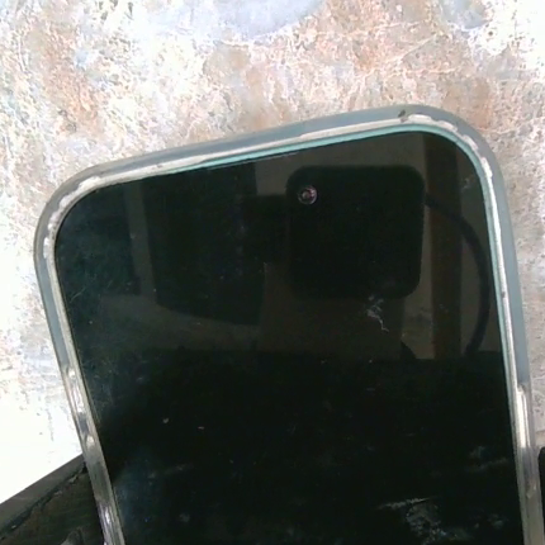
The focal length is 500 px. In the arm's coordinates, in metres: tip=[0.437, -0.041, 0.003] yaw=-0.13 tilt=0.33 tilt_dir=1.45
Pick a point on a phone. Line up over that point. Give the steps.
Phone: pixel (282, 307)
Spot straight below the gripper: (319, 472)
Error right in the image ≈ -0.006 m
Error up in the image ≈ 0.033 m
Image right, in the arm's axes = (cos(yaw), sin(yaw)) = (cos(-0.13), sin(-0.13)) = (0.992, -0.130)
Image up, in the arm's axes = (-sin(yaw), cos(yaw)) = (0.130, 0.992)
Move = error right * image right + error up * image up = -0.006 * (0.992, -0.130) + 0.033 * (0.130, 0.992) = (-0.002, 0.034) m
New position = tip + move = (0.437, -0.041) + (-0.002, 0.034) = (0.435, -0.007) m
Distance to move = sqrt((-0.002)^2 + 0.034^2) = 0.034 m
Already lined up (within 0.02 m)? 0.034 >= 0.02, so no
